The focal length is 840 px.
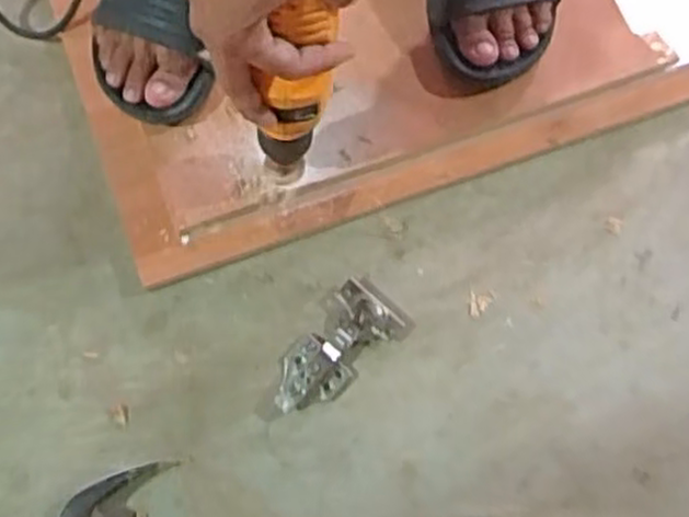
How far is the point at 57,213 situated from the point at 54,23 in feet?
0.614

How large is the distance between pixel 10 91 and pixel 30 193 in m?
0.102

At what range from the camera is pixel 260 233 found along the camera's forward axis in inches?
28.17

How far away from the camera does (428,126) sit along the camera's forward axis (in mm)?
713

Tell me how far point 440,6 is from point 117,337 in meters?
0.388

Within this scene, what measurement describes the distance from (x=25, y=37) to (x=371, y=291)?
15.76 inches

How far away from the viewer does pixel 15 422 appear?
0.689 metres

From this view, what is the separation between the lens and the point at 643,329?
72.2 cm

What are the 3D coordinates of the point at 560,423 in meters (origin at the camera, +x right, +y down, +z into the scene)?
(0.180, 0.137, 0.703)

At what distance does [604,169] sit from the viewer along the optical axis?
2.511ft

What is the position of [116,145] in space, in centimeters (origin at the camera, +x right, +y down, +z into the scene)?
(-19.7, -9.8, 72.6)

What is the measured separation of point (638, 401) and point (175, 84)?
45.9 cm

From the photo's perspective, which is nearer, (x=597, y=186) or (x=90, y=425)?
(x=90, y=425)

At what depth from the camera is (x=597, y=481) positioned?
2.261ft

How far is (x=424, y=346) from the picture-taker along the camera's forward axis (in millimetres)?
718

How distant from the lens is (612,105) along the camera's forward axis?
0.742 m

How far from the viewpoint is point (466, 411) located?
0.706 m

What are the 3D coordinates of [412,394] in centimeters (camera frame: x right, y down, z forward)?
(5.7, 11.5, 70.8)

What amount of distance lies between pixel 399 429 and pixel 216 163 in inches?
10.52

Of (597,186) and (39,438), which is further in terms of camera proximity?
(597,186)
